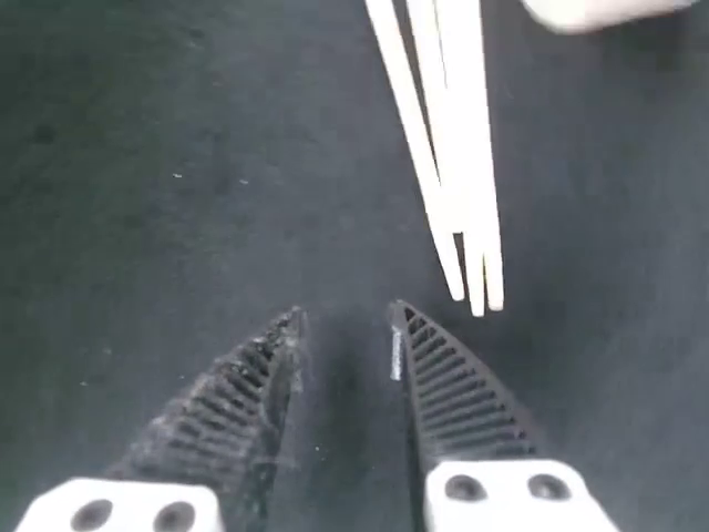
As the crow flies, the spot at pixel (22,251) to the loose wooden chopsticks at (454,166) is 128 millimetres.
The depth of the loose wooden chopsticks at (454,166) is 159 millimetres.
Looking through the camera, the spot at pixel (31,223) is about 138 millimetres away.
The depth of the spot at pixel (22,251) is 139 millimetres.
In camera coordinates, the spot at pixel (281,482) has a depth of 163 millimetres.
